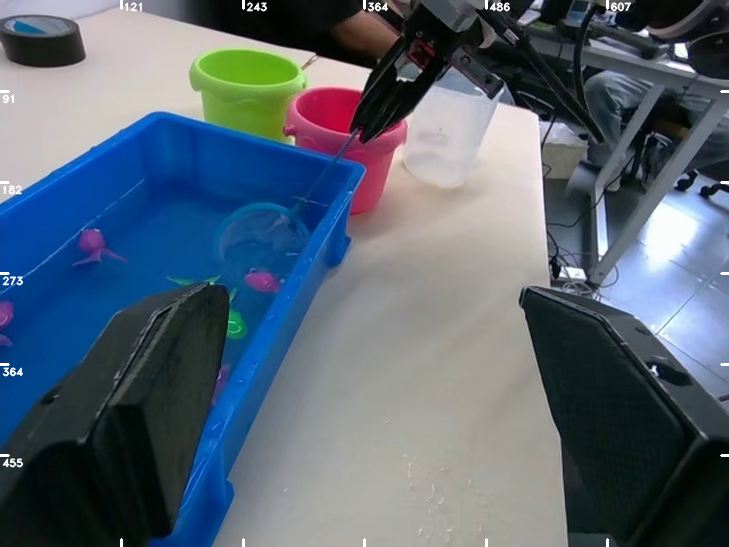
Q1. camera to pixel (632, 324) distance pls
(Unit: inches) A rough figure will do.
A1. about 3 inches

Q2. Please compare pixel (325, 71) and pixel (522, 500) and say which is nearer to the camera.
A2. pixel (522, 500)

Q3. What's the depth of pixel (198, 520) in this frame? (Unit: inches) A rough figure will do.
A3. about 8 inches

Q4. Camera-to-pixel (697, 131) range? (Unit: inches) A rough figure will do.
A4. about 41 inches

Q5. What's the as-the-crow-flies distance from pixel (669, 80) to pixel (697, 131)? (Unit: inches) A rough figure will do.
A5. about 6 inches

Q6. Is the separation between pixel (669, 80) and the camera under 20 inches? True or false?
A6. false

